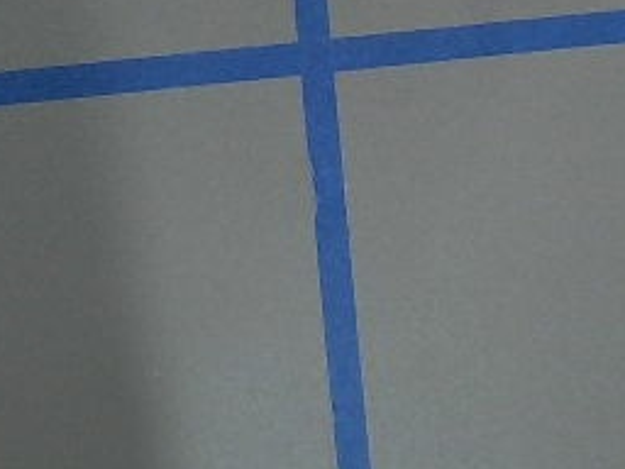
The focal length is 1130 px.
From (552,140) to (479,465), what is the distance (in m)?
0.103

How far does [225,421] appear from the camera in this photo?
1.162ft

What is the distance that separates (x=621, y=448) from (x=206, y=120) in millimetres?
164

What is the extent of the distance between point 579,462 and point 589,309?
0.159 feet

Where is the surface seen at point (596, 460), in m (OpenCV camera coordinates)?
(0.088, 0.070, 0.359)

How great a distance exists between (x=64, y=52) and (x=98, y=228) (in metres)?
0.054

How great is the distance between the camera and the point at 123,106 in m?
0.338

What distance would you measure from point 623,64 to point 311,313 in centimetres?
12.2

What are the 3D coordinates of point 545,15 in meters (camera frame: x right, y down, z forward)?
(0.071, -0.066, 0.337)

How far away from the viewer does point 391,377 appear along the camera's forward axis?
0.353m

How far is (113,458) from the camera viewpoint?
35.5 cm

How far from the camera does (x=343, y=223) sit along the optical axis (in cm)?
34.5

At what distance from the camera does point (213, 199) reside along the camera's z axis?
0.343 meters

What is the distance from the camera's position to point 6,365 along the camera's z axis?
1.145 feet

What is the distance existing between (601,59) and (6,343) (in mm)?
201

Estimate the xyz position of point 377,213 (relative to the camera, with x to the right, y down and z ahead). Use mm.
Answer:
(20, -7, 345)

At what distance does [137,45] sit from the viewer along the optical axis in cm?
33.5

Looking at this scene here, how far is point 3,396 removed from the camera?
13.80 inches
